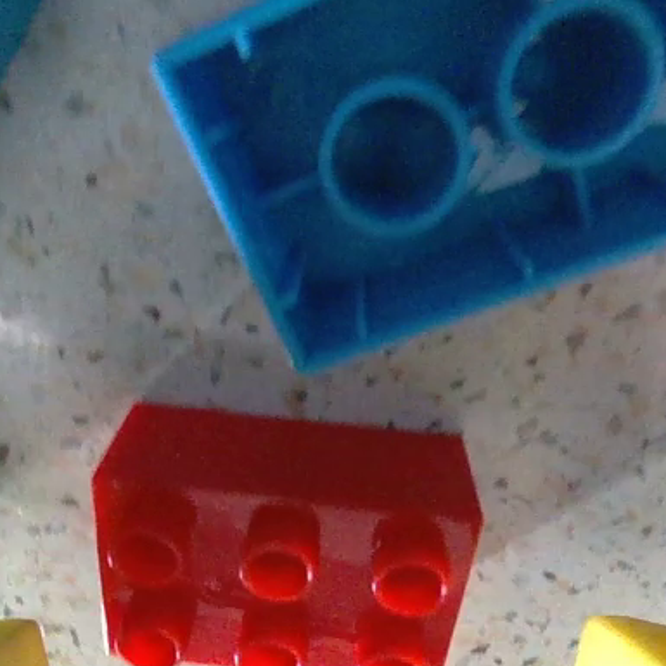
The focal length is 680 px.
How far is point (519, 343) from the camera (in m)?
0.090
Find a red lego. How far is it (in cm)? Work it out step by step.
Location: (284, 550)
Opposite edges: (97, 532), (468, 571)
Size in pixels = sqrt((468 - 97)**2 + (571 - 532)**2) = 373 px
Physical size ~ 4.7 cm
Distance = focal length * physical size / size in pixels = 680 * 4.7 / 373 = 8.6 cm
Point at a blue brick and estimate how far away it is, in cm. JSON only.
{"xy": [395, 187], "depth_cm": 7.3}
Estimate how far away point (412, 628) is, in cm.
8.8
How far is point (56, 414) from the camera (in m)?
0.100
